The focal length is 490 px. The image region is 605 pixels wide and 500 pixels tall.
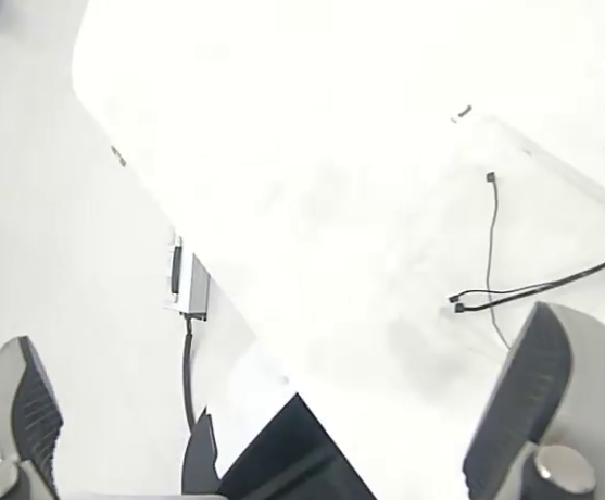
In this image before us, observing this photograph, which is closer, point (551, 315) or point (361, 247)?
point (551, 315)

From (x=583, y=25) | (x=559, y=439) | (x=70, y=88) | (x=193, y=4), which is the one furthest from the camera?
(x=70, y=88)

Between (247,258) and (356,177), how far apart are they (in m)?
0.111

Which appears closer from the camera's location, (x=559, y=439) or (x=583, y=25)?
(x=559, y=439)

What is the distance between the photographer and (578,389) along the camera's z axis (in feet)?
0.268

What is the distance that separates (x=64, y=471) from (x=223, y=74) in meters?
2.066

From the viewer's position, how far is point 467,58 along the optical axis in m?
0.290

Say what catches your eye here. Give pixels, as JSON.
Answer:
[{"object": "zip ties", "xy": [490, 255]}]

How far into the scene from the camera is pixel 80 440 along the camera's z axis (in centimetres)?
182.4

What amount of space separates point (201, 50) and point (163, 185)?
12.2 cm

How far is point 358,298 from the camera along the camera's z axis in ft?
1.049

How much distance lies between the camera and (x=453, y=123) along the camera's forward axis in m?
0.291

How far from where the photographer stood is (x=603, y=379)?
83mm

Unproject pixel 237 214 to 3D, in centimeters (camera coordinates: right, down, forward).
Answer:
(-5.5, -2.5, 39.6)

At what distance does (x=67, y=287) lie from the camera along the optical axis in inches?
76.96

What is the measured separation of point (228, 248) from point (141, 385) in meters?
1.362

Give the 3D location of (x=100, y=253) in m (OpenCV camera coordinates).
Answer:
(-0.775, 0.026, 1.802)

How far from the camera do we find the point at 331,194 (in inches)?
13.39
